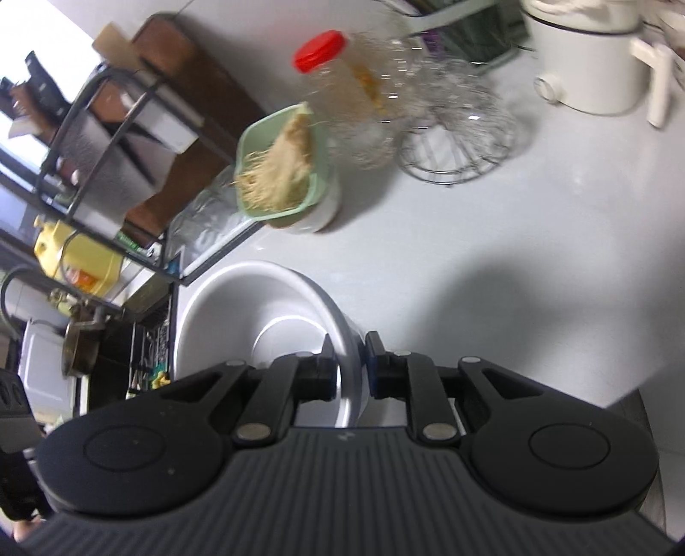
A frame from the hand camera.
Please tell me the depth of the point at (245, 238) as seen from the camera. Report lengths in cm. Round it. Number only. 53
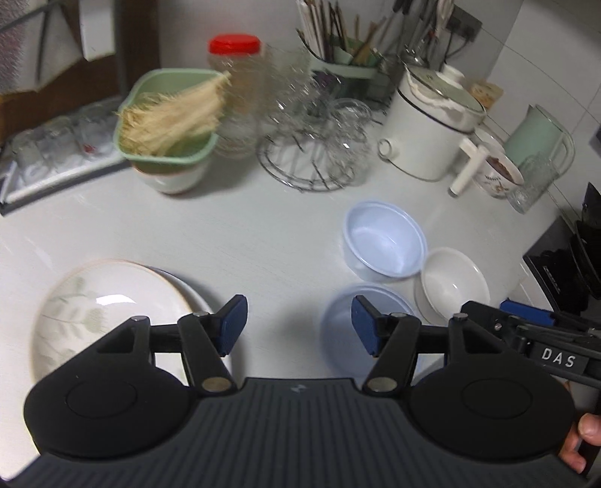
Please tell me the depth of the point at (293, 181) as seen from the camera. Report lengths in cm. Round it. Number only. 42
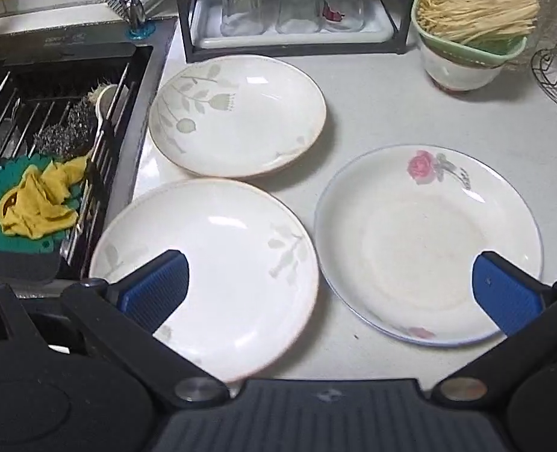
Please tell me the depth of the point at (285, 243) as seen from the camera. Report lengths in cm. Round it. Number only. 37
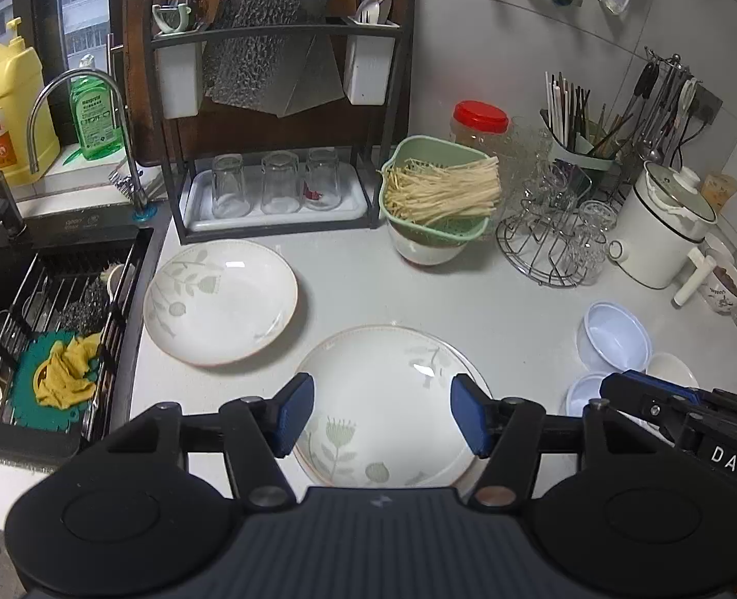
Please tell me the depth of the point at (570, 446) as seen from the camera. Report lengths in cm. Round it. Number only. 9
